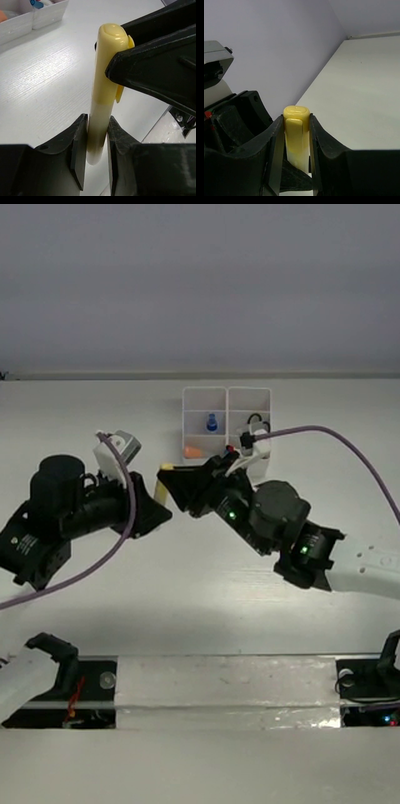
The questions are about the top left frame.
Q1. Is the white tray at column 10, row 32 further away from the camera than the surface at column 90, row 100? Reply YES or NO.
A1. NO.

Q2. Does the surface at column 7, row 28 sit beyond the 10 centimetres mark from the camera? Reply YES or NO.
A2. YES.

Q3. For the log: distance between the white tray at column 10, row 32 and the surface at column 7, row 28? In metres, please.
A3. Approximately 0.021 metres.

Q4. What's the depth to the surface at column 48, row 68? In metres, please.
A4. Approximately 0.382 metres.

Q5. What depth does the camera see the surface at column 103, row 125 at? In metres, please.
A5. Approximately 0.114 metres.

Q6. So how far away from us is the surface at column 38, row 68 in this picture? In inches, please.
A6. Approximately 14.7 inches.

